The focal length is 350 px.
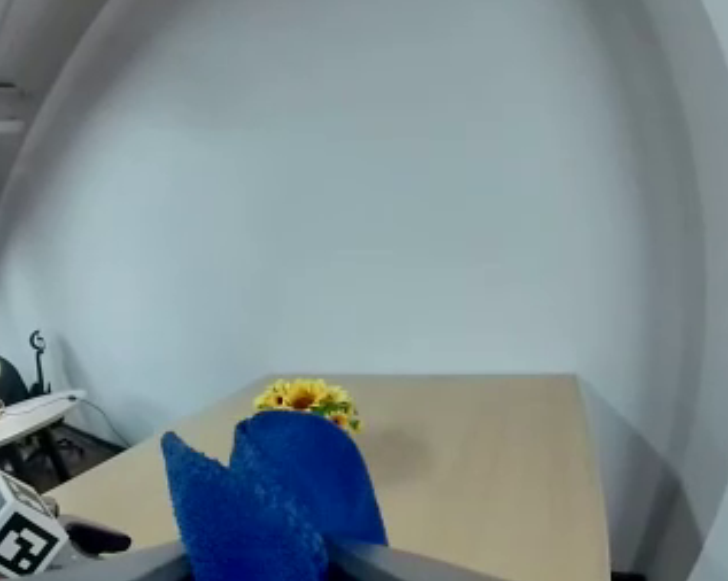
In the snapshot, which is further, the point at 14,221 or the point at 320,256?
the point at 14,221

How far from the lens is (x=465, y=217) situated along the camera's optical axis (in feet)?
2.883

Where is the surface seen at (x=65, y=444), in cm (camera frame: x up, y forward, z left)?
(-126.1, 211.7, 258.9)

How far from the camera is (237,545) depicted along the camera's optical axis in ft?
0.210

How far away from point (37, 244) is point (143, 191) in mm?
1504

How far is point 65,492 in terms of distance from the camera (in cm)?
47.6

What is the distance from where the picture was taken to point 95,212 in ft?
4.996

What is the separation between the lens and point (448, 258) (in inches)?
35.73

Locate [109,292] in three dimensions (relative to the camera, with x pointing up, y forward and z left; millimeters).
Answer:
(43, 1568, 1352)

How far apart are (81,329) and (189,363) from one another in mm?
1119

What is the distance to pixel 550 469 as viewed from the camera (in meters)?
0.462

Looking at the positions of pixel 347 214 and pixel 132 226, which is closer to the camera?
pixel 347 214

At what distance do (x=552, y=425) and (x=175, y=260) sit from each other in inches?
54.87

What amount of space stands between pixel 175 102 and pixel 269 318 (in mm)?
933

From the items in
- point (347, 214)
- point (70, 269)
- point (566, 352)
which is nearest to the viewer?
point (566, 352)

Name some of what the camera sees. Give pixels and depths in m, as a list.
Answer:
- bunched blue cloth (256, 538): 0.067 m

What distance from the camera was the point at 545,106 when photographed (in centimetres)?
76.5

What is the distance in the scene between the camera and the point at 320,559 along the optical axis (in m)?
0.072
